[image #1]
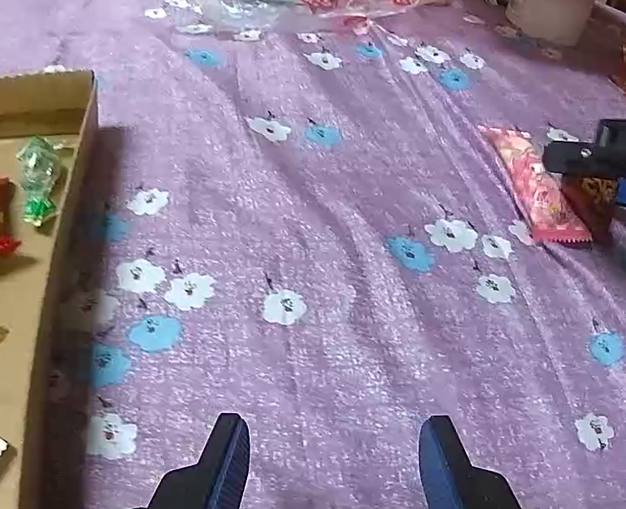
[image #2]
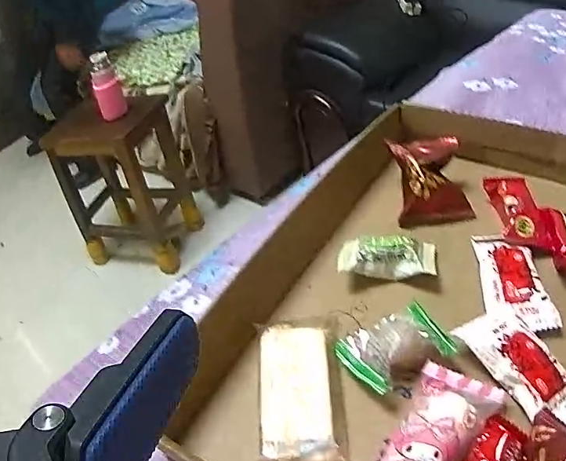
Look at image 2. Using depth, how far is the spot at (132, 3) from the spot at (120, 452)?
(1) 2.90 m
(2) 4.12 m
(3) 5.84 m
(1) 2.90 m
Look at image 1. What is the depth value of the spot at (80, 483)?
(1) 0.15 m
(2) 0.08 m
(1) 0.15 m
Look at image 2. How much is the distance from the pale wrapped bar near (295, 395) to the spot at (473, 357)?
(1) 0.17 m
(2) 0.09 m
(2) 0.09 m
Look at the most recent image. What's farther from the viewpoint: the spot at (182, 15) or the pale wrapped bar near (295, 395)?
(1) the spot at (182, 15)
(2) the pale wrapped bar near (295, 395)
(1) the spot at (182, 15)
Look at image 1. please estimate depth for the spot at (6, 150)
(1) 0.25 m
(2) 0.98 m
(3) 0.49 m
(1) 0.25 m
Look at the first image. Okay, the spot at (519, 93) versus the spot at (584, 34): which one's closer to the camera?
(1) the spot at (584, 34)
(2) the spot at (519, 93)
(2) the spot at (519, 93)
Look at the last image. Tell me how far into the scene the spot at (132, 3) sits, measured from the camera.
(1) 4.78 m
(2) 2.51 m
(2) 2.51 m
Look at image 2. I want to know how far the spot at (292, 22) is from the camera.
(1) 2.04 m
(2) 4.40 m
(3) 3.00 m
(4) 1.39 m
(4) 1.39 m
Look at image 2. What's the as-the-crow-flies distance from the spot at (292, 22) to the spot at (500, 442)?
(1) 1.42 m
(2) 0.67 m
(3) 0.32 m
(1) 1.42 m
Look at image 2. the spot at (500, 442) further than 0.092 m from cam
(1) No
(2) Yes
(2) Yes
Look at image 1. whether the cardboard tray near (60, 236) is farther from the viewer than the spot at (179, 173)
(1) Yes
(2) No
(2) No
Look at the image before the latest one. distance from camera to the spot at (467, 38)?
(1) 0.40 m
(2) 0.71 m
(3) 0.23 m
(1) 0.40 m
